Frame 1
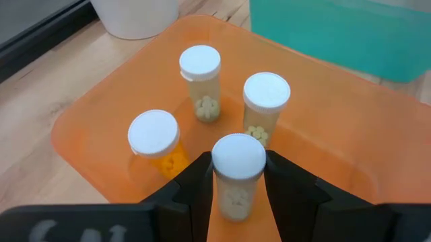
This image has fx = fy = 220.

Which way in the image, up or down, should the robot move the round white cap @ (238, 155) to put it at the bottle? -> up
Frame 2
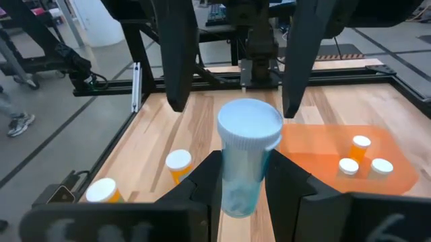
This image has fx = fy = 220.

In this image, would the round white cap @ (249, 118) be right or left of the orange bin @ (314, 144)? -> left
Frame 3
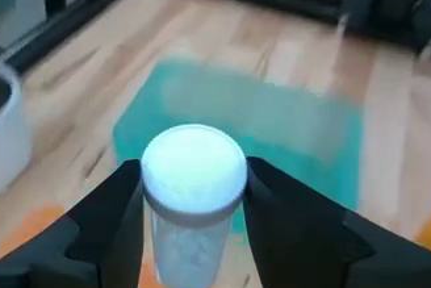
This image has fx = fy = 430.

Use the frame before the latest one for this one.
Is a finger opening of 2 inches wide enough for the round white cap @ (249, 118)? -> Yes.
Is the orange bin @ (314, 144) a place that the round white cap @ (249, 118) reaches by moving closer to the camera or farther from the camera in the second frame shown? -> farther
